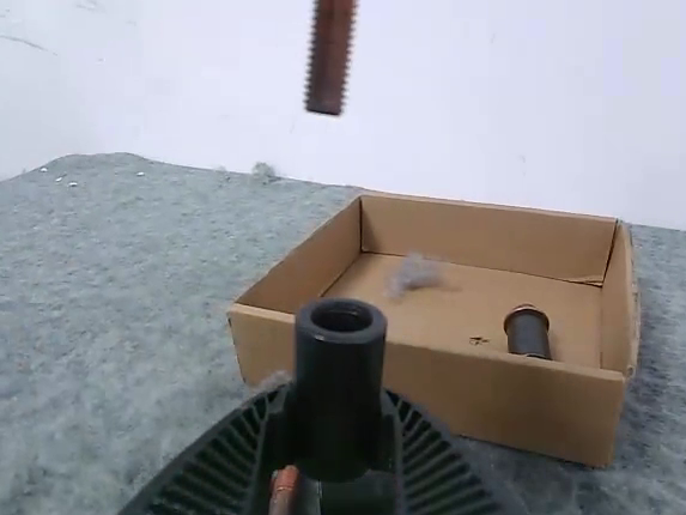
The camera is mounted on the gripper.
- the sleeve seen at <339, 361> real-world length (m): 0.038
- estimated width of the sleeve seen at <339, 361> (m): 0.019
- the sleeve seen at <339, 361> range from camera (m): 0.102
